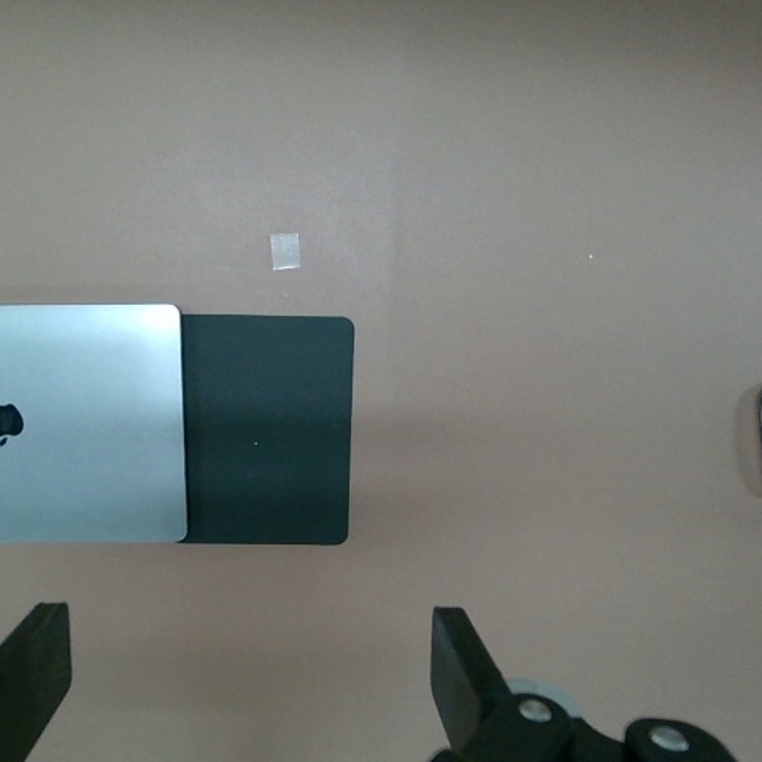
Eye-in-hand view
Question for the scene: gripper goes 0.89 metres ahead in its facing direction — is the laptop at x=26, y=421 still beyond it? No
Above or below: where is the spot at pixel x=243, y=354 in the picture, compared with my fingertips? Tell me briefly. In the picture, the spot at pixel x=243, y=354 is above the fingertips.
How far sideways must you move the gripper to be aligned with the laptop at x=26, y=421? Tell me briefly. Taken left-right from the claw, the laptop at x=26, y=421 is located 0.218 metres to the left.
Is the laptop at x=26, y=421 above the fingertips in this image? Yes.
